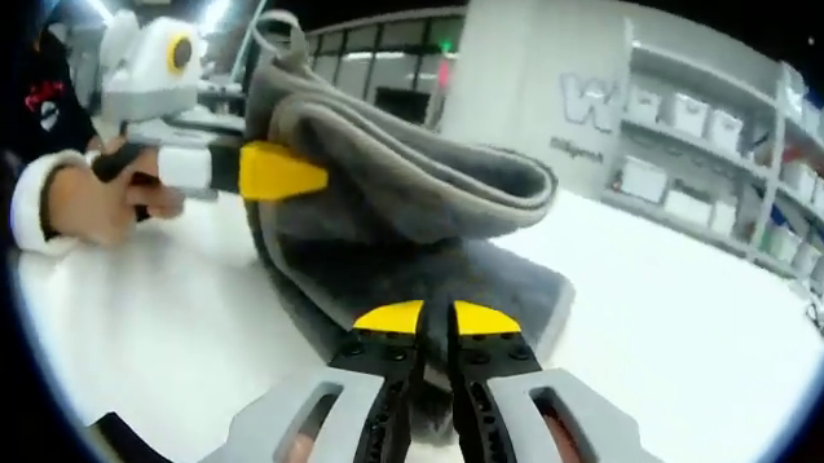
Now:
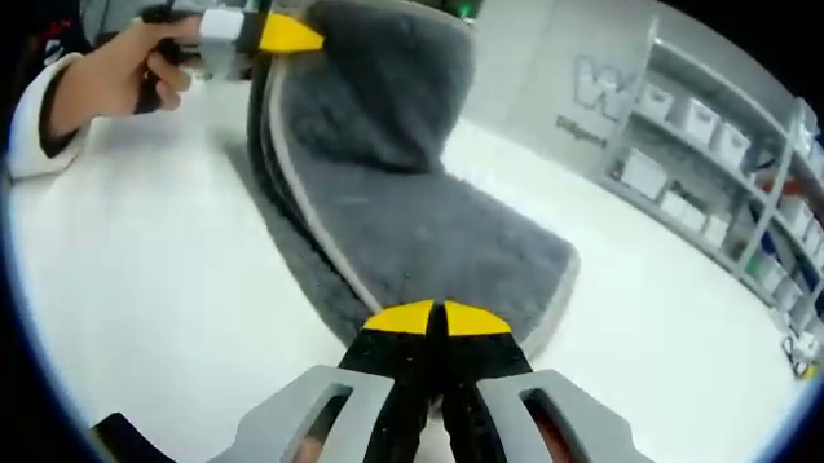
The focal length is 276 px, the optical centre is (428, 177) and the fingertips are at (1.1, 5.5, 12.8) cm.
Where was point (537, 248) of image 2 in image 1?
[530, 287]
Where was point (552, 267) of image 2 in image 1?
[546, 301]
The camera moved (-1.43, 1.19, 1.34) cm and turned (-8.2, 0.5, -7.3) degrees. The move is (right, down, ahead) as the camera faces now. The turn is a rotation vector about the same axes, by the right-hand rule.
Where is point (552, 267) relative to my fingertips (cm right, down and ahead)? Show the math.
Same point in image 1: (546, 301)
Lens distortion: too large to triangulate
Depth by eye ≈ 15.5 cm
Right of the camera ≈ 7.9 cm
Down from the camera ≈ 5.6 cm
Offset = (right, down, depth) − fingertips = (7.9, 5.6, 15.5) − (1.1, 5.5, 12.8) = (6.8, 0.1, 2.7) cm
Between the fingers? no
